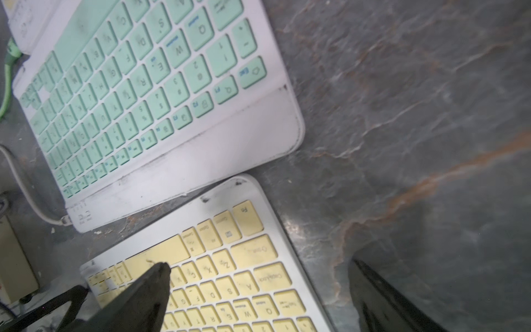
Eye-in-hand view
Straight-line range from the fingertips to the green keyboard @ (142, 67): 13.1 centimetres.
The hand-frame displacement from the fingertips to the wireless keyboard @ (240, 287) is 1.3 centimetres left, 3.3 centimetres down and 1.3 centimetres forward.
